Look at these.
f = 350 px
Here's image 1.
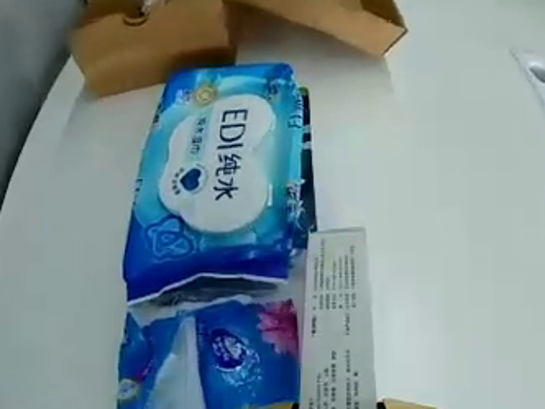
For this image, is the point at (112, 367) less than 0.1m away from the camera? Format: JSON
{"value": false}
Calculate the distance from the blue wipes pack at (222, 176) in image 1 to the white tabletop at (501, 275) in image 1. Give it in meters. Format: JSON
{"value_m": 0.199}
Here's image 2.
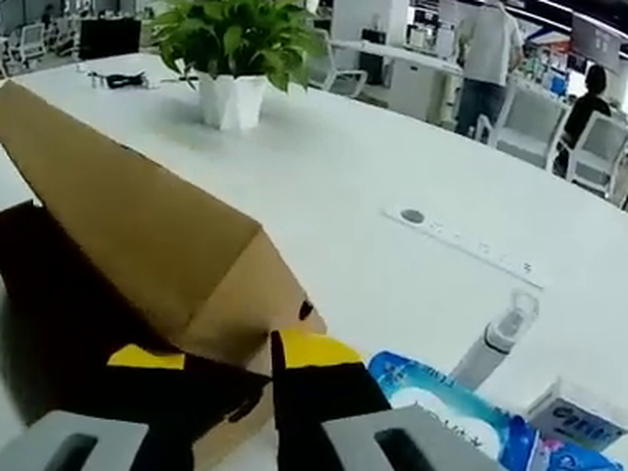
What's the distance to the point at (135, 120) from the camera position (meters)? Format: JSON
{"value_m": 0.713}
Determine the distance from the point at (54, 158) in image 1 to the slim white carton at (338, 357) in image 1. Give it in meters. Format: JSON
{"value_m": 0.328}
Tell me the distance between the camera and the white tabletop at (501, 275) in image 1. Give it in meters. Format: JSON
{"value_m": 0.196}
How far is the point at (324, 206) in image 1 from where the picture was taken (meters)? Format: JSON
{"value_m": 0.237}
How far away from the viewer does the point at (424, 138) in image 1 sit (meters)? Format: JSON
{"value_m": 0.259}
